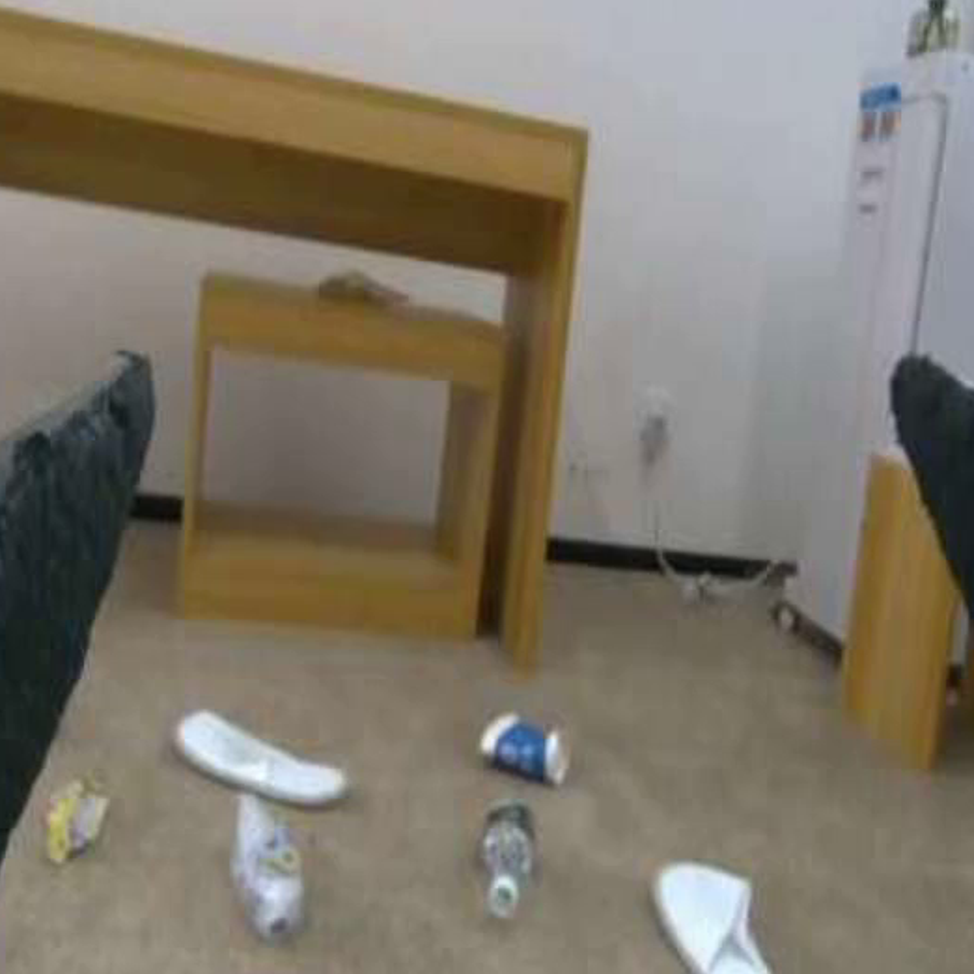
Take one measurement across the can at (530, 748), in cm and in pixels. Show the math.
Real span ≈ 12.6 cm
Edges: (484, 733), (567, 761)
Span in the image = √((567 - 484)² + (761 - 733)²) = 88 px
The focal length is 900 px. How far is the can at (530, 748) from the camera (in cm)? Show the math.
Distance from the camera = focal length · real span / span in the image = 900 · 12.6 / 88 = 128.9 cm
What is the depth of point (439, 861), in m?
1.12
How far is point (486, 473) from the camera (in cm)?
175.6
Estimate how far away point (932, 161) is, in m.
1.81
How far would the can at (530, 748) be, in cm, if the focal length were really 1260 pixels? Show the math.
Distance from the camera = focal length · real span / span in the image = 1260 · 12.6 / 88 = 180.4 cm
